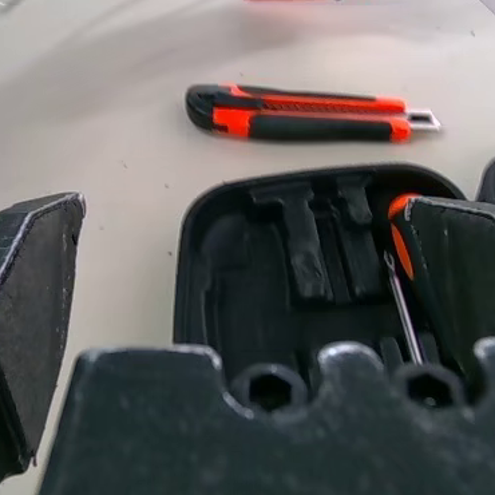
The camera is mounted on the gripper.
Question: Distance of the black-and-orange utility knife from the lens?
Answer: Approximately 32.2 cm

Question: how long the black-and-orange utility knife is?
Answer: Approximately 15.4 cm

